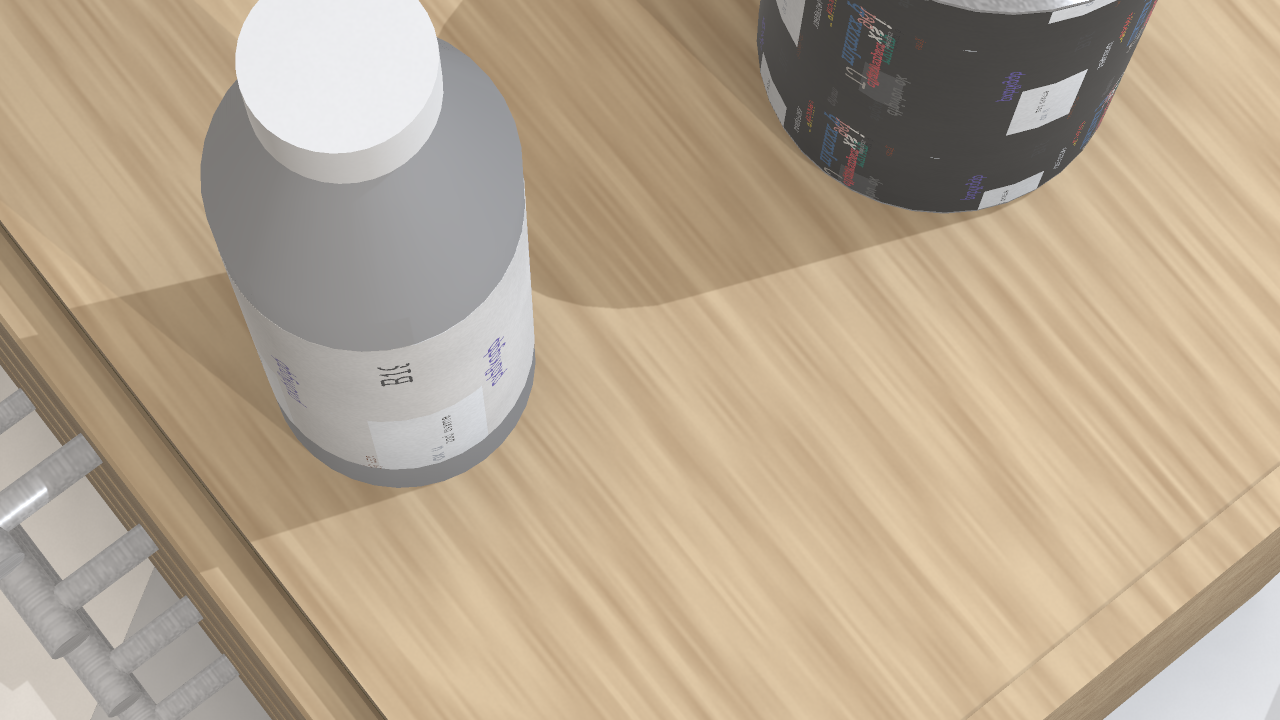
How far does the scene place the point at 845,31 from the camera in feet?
1.718

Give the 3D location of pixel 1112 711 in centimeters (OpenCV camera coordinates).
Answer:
(14.7, 10.9, 91.0)

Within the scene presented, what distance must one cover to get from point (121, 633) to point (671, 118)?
38.4 centimetres

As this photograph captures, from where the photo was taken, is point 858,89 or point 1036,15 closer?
point 1036,15

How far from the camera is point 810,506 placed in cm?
57.5

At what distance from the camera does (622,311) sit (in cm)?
58.6

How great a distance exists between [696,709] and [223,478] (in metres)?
0.103

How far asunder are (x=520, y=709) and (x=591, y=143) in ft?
0.383

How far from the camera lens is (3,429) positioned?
0.884m

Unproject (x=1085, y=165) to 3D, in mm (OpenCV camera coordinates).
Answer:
(91, -40, 596)

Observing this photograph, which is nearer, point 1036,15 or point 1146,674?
point 1036,15

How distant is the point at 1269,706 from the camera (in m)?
0.915

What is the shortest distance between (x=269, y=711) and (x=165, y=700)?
3.7 cm

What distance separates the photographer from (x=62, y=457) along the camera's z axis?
0.619 metres

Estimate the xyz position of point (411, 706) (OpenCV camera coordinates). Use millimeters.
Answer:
(-44, 67, 563)

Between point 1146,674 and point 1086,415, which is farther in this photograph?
point 1146,674

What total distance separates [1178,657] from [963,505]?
0.363 meters

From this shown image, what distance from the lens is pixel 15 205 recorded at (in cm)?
59.0

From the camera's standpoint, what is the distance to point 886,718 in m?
0.563

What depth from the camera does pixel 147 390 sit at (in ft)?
1.901

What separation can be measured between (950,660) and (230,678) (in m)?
0.349

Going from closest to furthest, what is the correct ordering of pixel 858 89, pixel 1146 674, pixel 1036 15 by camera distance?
pixel 1036 15 → pixel 858 89 → pixel 1146 674

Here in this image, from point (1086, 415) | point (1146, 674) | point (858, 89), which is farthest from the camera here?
point (1146, 674)
